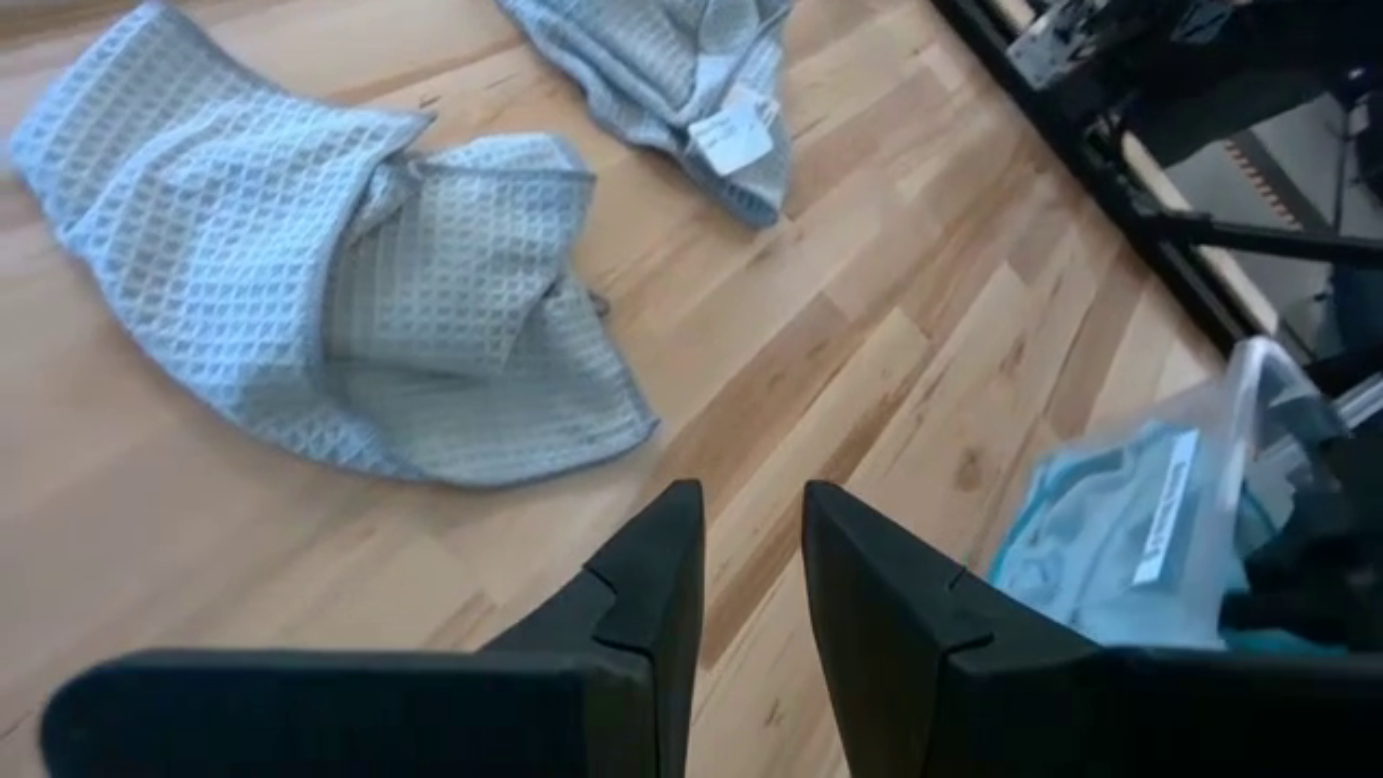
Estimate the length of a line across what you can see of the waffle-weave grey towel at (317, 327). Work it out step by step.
True size ~ 14.9 cm
Opposite edges: (278, 444), (391, 112)
Apparent size = sqrt((391 - 278)**2 + (444 - 112)**2) = 351 px
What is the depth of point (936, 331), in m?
0.49
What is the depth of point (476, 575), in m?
0.29
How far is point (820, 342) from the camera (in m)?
0.43
